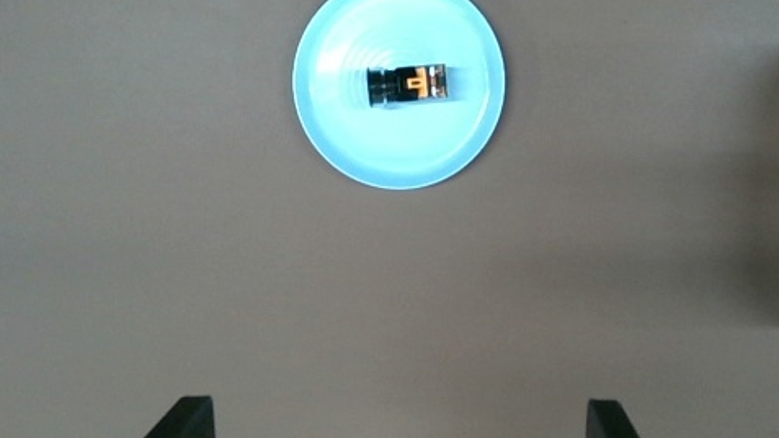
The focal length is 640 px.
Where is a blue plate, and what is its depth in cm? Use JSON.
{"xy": [399, 20], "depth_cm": 55.7}
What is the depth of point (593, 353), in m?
0.603
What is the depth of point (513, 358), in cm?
60.7
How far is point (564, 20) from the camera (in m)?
0.560
